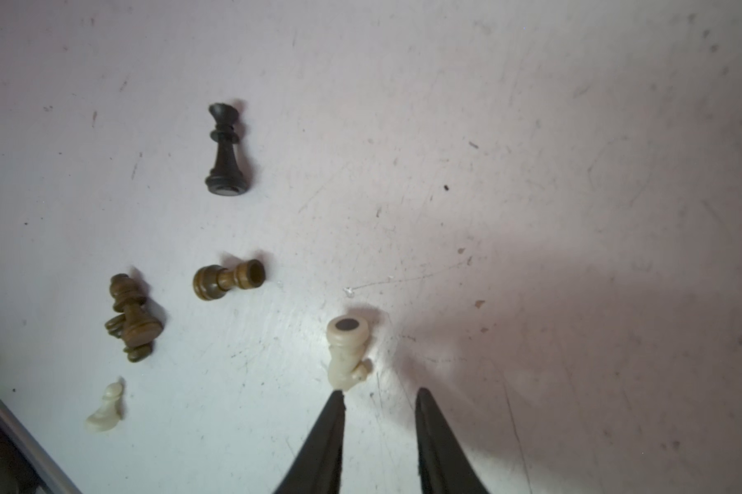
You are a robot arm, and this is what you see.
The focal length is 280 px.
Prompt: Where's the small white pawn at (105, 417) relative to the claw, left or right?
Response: left

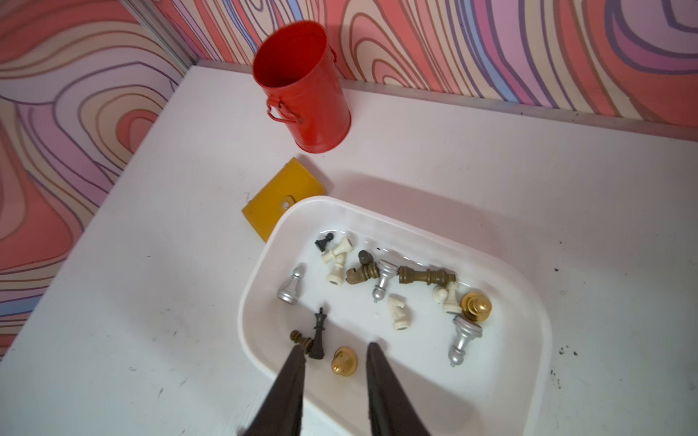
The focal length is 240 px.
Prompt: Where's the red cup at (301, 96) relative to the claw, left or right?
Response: left

